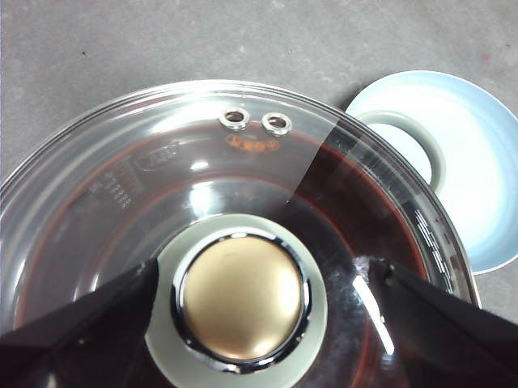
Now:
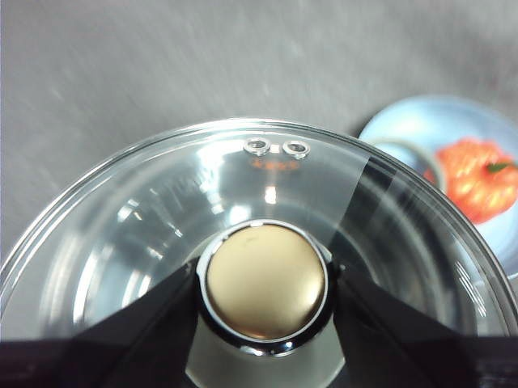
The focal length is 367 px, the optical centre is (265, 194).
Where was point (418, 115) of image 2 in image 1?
[408, 88]
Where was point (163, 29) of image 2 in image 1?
out of view
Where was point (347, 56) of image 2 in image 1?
[334, 15]
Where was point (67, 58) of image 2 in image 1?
out of view
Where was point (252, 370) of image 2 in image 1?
out of view
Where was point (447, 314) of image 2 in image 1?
hidden
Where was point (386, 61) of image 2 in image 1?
[376, 23]
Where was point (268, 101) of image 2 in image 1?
[244, 63]
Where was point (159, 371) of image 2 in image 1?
on the gripper
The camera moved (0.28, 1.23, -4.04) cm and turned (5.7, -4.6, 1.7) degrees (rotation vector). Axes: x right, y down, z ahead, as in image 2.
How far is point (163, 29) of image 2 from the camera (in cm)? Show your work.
Same point in image 1: out of view, so can't triangulate
Estimated depth ≈ 48.0 cm
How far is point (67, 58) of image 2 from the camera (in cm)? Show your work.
Same point in image 1: out of view, so can't triangulate
Estimated depth ≈ 45.7 cm
